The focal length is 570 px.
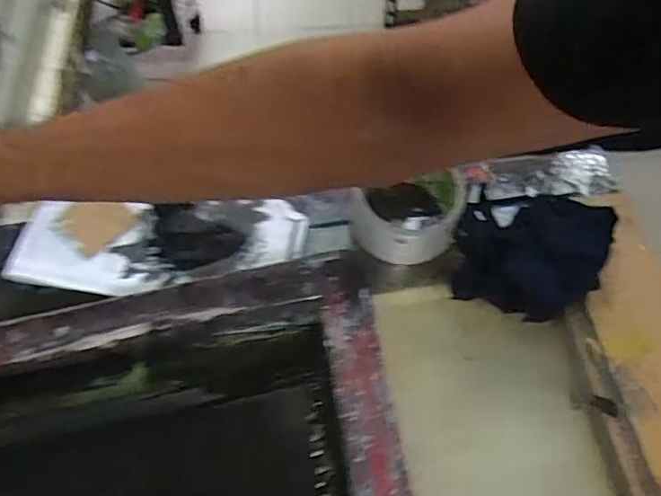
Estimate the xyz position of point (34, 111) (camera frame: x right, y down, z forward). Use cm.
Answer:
(-31.6, -14.5, 62.1)

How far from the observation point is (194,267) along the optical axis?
0.456 m

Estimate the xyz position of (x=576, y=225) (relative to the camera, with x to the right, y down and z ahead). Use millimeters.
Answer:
(193, -18, 438)

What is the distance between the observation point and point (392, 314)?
0.448m

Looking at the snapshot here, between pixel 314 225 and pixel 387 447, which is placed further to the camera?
pixel 314 225

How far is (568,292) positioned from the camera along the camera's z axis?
430 mm

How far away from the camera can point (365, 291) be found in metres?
0.333

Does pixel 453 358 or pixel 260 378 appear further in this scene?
pixel 453 358

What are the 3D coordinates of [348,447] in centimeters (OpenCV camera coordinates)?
(1.0, 10.3, 29.3)

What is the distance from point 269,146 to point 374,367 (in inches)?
5.30

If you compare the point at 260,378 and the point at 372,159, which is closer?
the point at 372,159

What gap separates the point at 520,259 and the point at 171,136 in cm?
26.6

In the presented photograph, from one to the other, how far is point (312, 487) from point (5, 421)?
198 millimetres

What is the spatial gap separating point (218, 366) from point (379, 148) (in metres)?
0.166

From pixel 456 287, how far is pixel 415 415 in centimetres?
10.2

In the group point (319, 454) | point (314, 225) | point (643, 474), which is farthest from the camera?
point (314, 225)

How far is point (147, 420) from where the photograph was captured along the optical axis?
349mm

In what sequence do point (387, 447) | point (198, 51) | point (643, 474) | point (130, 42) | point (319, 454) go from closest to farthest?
point (387, 447)
point (319, 454)
point (643, 474)
point (130, 42)
point (198, 51)

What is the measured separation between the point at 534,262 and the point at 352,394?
0.653ft

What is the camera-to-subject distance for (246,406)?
343 mm

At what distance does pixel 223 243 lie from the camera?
460mm

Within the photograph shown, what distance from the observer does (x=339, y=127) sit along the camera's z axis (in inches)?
11.93

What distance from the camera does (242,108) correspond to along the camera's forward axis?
303 mm
